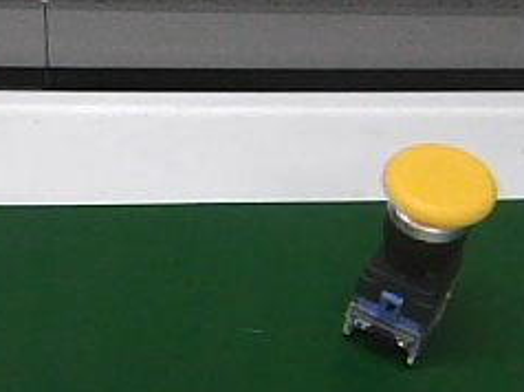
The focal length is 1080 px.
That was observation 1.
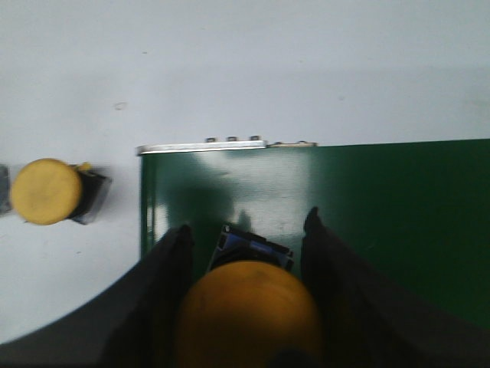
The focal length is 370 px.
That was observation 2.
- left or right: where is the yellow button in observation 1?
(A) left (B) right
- B
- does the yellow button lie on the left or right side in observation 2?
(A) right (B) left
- B
